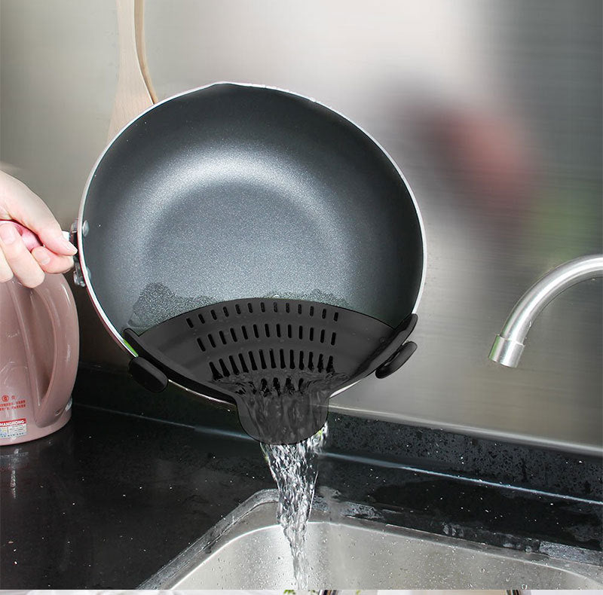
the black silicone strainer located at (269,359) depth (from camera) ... 0.808 meters.
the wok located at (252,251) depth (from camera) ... 0.886 meters.
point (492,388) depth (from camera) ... 0.979 meters.
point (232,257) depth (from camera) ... 0.884 meters.
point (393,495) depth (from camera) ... 0.952 meters.
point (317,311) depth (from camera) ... 0.839 meters.
